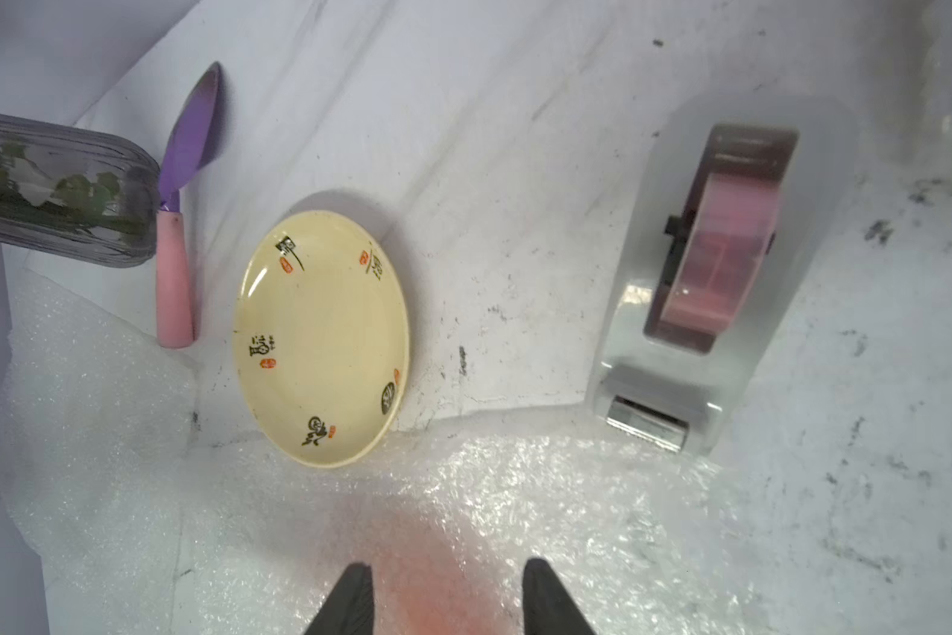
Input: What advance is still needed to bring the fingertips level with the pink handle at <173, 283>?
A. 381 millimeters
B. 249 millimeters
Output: B
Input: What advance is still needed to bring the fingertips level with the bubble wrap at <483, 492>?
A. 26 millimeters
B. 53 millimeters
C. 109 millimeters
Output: C
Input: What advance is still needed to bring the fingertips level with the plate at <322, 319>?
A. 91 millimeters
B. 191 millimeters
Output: B
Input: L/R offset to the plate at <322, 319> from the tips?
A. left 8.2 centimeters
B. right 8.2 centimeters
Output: A
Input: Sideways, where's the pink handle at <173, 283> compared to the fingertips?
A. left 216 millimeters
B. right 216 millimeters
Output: A
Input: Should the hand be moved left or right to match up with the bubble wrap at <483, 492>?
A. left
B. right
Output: B
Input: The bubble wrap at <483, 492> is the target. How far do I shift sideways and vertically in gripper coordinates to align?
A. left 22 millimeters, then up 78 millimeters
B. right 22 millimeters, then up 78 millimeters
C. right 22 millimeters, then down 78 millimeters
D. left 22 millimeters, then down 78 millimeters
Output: C
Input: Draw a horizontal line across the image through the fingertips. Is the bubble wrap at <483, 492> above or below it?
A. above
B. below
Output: A
